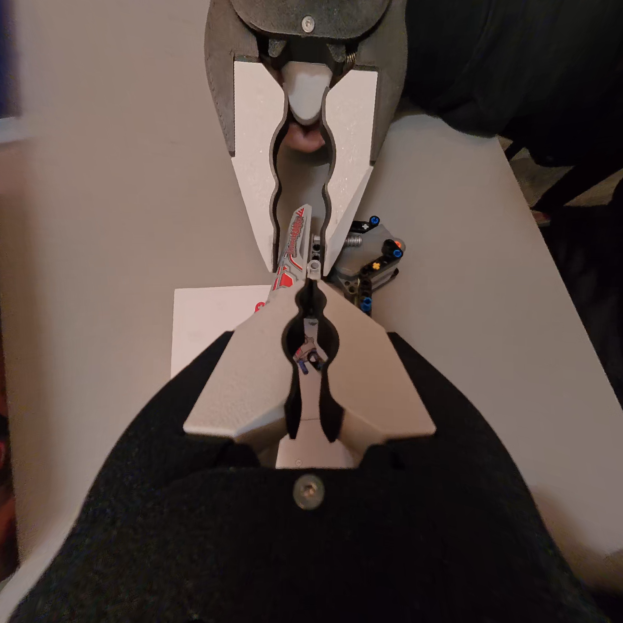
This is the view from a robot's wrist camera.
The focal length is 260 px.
**Between the point at 360,314 and the point at 409,320, which is further from where the shot was taken?**
The point at 409,320

**How far from the point at 52,555 is the point at 409,320?**
Approximately 27.9 centimetres

**The point at 537,328 closer than the point at 52,555? Write 1 for yes and 0 for no.**
0

